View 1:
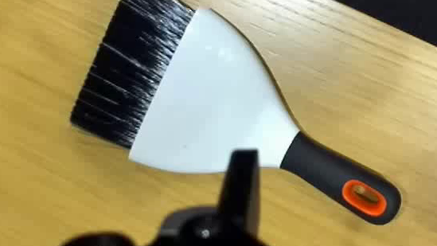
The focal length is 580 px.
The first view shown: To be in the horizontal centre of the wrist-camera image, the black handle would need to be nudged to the left.
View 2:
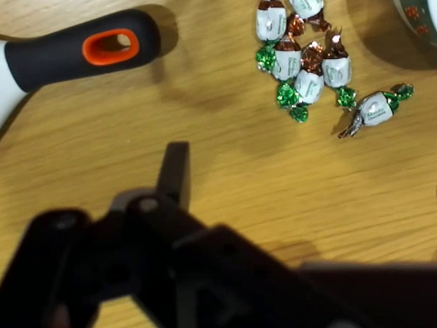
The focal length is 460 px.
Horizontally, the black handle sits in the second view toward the left.
